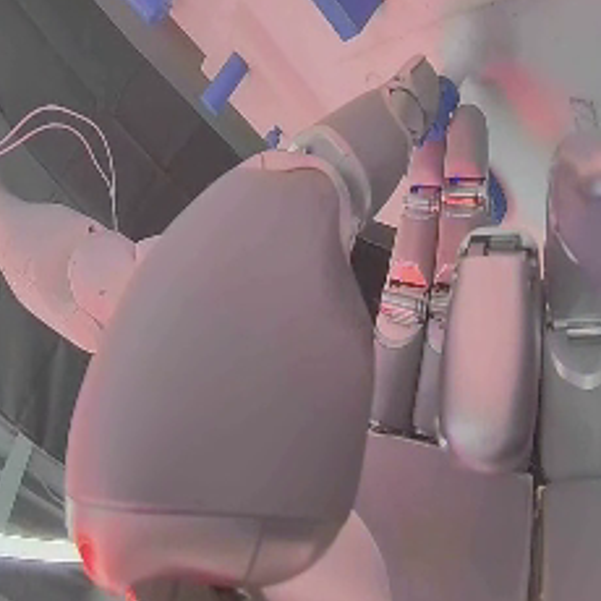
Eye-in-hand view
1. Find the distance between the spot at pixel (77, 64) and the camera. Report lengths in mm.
1063 mm.
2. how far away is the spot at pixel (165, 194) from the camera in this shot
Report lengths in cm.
122.0 cm.
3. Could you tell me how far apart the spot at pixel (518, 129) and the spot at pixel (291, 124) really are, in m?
0.194 m.
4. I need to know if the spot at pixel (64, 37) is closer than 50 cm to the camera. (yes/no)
No.
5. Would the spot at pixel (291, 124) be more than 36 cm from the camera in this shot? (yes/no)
No.
